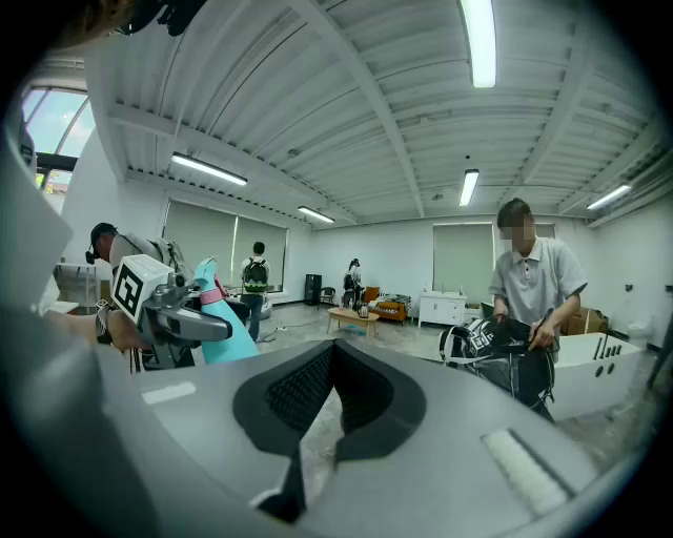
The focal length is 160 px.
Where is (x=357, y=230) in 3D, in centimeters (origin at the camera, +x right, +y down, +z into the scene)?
(64.2, -112.1, 502.4)

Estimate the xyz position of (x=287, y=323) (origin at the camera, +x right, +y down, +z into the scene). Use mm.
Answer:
(-1171, 1371, 3543)

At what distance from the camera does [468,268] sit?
10.903 feet

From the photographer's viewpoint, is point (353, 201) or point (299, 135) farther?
point (353, 201)

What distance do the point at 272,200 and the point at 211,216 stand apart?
1.66 metres

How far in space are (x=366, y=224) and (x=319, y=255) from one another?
2.06 metres

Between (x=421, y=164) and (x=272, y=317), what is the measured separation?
4.50 m

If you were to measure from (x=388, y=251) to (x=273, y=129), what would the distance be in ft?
12.83

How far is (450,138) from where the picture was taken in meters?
1.41

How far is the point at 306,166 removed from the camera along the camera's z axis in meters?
2.36

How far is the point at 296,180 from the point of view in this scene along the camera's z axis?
274.2cm

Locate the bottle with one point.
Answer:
(240,342)

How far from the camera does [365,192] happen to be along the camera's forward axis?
125.77 inches

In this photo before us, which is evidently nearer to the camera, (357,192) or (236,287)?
(357,192)

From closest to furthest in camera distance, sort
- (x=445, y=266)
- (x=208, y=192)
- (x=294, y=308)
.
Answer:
(x=208, y=192) < (x=445, y=266) < (x=294, y=308)

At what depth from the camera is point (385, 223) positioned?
4551 millimetres

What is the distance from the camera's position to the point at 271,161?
217.6 centimetres

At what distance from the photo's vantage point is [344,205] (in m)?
3.93
